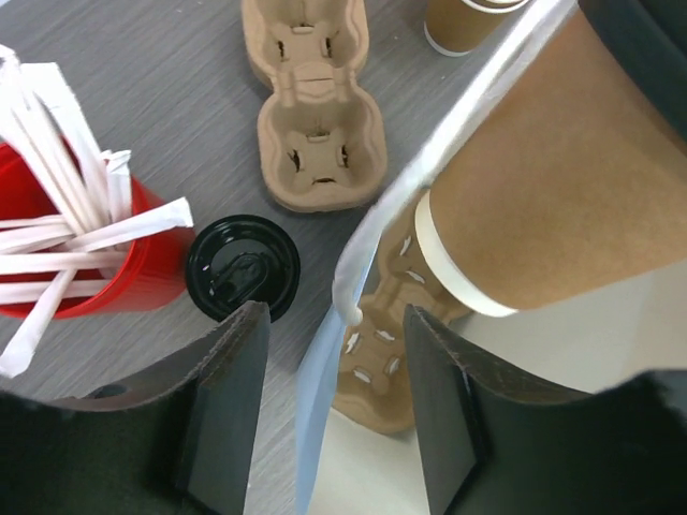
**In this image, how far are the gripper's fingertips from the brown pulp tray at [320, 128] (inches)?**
Approximately 10.8in.

